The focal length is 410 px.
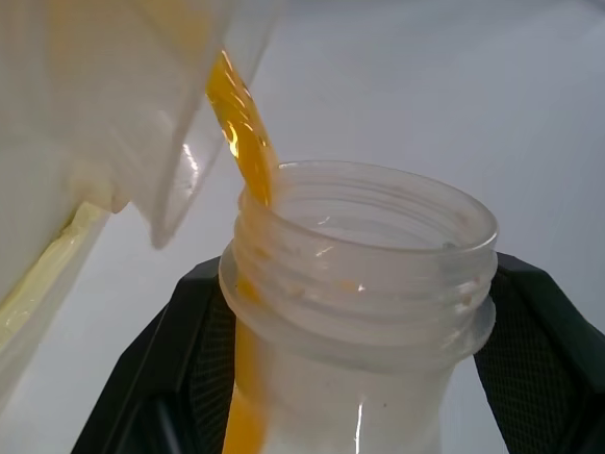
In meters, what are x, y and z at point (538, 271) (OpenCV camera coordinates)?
(0.044, 0.008, 0.077)

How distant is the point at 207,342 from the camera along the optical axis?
2.56 inches

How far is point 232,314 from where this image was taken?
0.245 feet

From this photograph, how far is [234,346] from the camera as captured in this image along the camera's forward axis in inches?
2.98

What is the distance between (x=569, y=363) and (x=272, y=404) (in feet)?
0.175

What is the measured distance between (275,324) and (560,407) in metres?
0.046

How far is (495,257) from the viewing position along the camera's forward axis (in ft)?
0.264

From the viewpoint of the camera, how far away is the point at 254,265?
74 mm

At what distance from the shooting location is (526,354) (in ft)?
0.230

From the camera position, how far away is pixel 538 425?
67mm

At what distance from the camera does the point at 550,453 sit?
0.065 meters

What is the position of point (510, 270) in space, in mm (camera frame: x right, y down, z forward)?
(39, 8, 77)

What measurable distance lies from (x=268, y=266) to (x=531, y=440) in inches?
2.11

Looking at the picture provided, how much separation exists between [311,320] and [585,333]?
0.143 ft

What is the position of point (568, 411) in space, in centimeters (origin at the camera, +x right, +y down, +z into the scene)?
(4.0, 2.8, 6.1)

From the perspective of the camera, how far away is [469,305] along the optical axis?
0.249 ft

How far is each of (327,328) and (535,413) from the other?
37 mm

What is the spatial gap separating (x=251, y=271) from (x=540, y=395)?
5.3 cm
